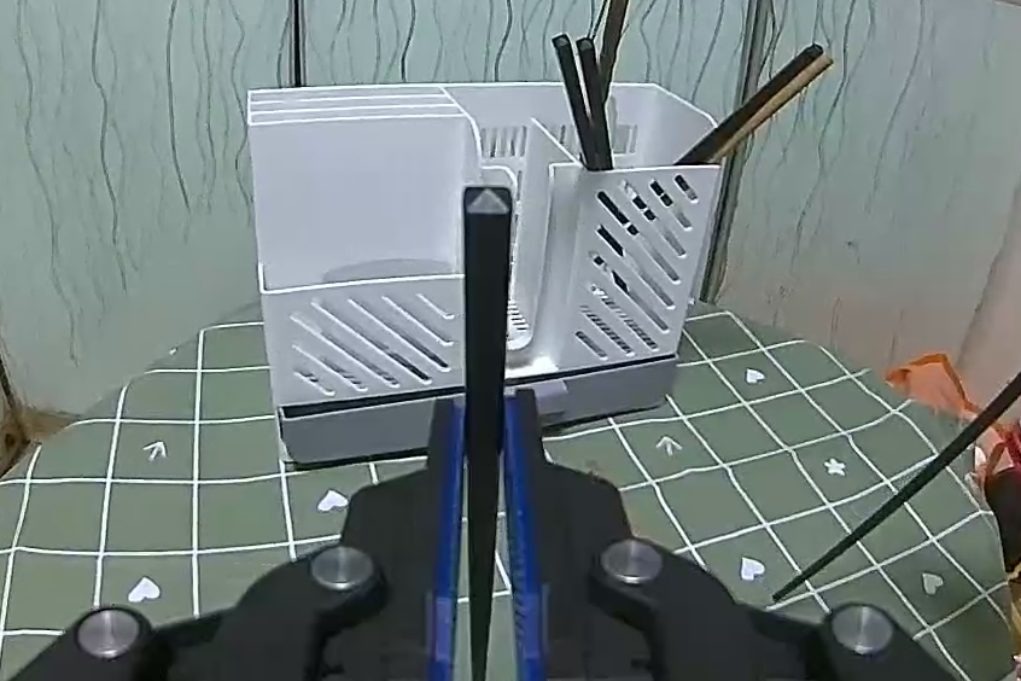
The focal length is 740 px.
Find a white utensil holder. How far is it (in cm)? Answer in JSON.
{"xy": [359, 172], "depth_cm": 34.6}
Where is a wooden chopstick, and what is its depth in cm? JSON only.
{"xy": [809, 63], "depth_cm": 32.2}
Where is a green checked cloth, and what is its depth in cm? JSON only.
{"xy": [158, 504], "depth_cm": 34.6}
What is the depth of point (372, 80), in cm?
70.8
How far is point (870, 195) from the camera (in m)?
0.761
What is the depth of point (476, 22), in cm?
68.5
